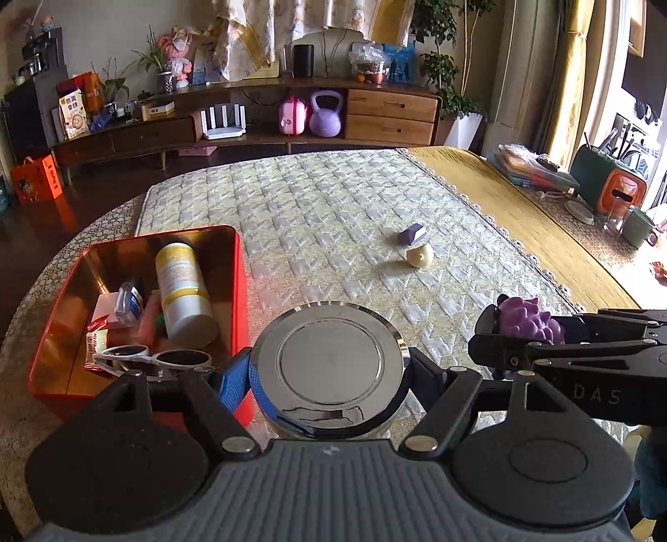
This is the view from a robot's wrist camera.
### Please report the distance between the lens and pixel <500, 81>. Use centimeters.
134.5 centimeters

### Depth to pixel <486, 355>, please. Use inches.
6.2 inches

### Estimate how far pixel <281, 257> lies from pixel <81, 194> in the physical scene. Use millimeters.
1959 millimeters

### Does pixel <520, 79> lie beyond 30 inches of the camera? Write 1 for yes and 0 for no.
1

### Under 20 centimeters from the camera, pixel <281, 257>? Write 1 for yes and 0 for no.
0

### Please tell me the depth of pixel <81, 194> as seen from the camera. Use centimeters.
146.8 centimeters

